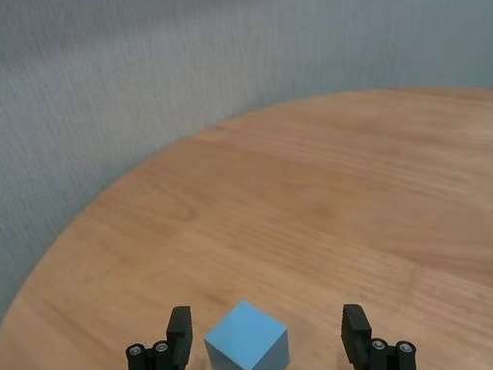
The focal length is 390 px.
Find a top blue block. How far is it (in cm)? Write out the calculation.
Location: (244, 336)
Opposite edges: (226, 355), (263, 313)
Size in pixels = √((263 − 226)² + (355 − 313)²) = 56 px
Real size ≈ 2.8 cm
Depth = focal length × real size / size in pixels = 390 × 2.8 / 56 = 19.5 cm
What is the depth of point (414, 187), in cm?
31.4
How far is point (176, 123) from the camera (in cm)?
42.2
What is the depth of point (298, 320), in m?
0.227
